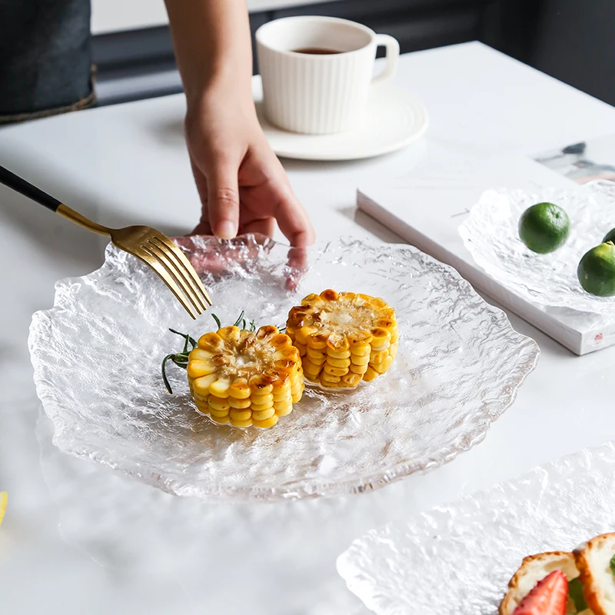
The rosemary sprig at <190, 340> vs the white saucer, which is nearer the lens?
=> rosemary sprig
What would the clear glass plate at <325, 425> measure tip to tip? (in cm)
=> 27
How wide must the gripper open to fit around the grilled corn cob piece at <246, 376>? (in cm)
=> 5
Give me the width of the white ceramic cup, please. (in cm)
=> 9
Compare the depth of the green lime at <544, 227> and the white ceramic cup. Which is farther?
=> white ceramic cup
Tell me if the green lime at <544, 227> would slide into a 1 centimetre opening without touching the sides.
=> nope
